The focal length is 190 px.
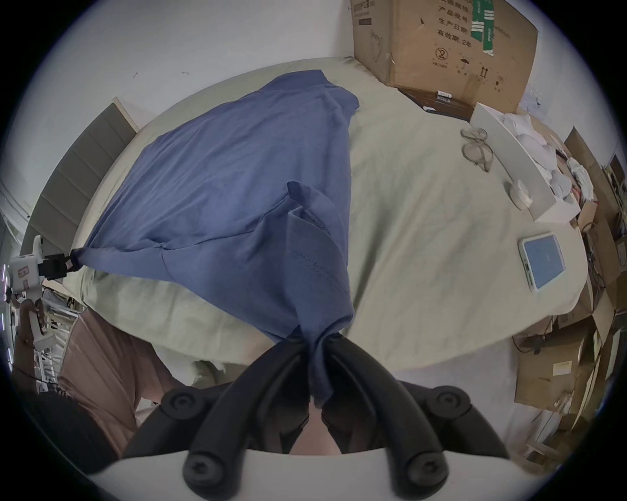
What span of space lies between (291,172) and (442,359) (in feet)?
0.86

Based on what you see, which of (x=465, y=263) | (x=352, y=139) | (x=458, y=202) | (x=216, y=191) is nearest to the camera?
(x=465, y=263)

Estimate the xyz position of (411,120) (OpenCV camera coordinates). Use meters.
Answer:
(0.184, -0.246, 0.260)

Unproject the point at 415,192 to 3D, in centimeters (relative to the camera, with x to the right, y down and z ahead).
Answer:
(12.3, -7.0, 19.5)

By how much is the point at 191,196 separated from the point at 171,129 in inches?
20.35

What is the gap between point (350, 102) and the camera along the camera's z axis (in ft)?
0.93

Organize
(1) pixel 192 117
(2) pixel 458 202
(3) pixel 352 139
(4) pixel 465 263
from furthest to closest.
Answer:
(1) pixel 192 117
(3) pixel 352 139
(2) pixel 458 202
(4) pixel 465 263

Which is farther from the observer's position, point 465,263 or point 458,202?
point 458,202

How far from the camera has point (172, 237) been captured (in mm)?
201

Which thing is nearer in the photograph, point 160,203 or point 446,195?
point 446,195

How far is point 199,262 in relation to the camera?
17.6 cm

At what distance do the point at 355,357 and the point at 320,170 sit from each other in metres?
0.20

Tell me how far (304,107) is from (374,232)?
0.29 meters

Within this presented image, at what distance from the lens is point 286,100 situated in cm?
31.1

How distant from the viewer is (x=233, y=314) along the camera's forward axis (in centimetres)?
16.3

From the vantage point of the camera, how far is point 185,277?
17.6 centimetres

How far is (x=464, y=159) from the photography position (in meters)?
0.21

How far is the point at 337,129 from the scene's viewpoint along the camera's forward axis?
0.24 meters

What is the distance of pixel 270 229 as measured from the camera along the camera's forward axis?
0.583 feet

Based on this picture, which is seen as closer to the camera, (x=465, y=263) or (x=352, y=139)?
(x=465, y=263)

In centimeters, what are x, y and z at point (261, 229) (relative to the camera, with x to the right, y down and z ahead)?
(-5.2, -2.2, 17.8)

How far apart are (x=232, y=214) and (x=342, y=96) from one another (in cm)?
32.6
